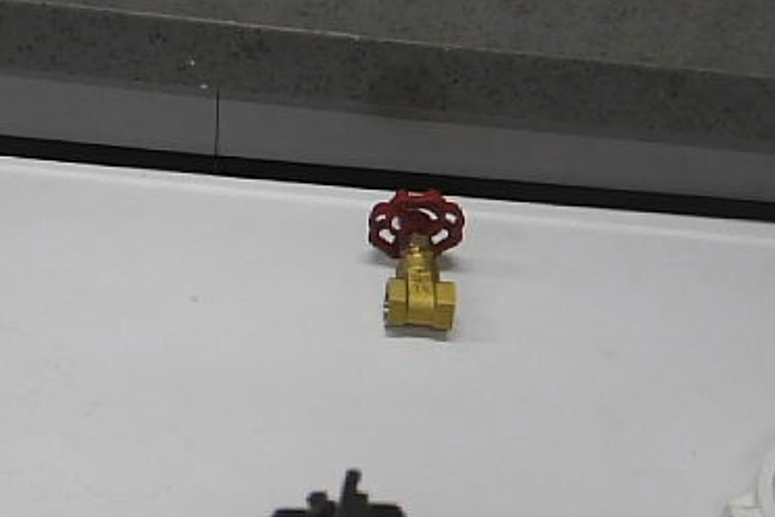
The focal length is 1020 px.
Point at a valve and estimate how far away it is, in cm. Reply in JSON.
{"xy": [419, 224], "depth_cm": 54.3}
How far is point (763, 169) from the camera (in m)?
0.604
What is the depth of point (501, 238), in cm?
59.3
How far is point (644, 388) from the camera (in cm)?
50.9
